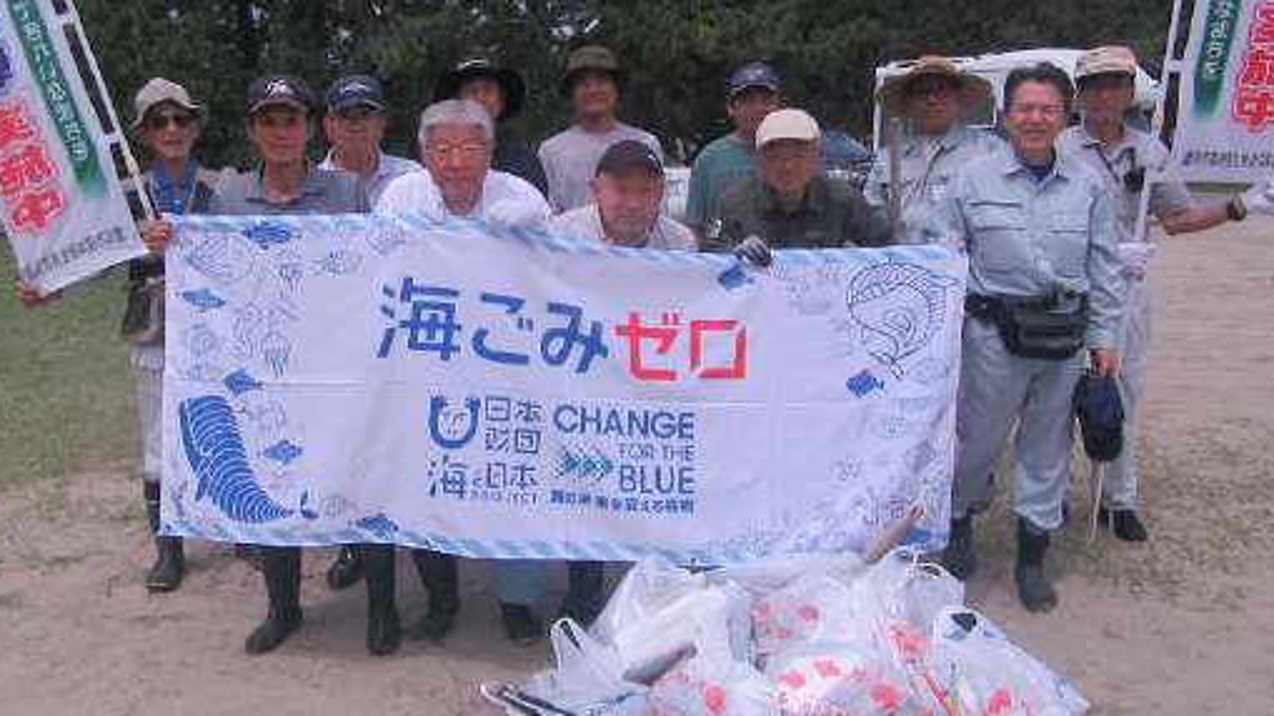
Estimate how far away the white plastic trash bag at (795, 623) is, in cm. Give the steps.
Edges: (753, 643), (855, 572)
Physical size ≈ 34.4 cm
Apparent size = √((855 − 753)² + (643 − 572)²) = 124 px
Focal length ≈ 1170 px
Distance = focal length × physical size ÷ apparent size = 1170 × 34.4 ÷ 124 = 324.6 cm
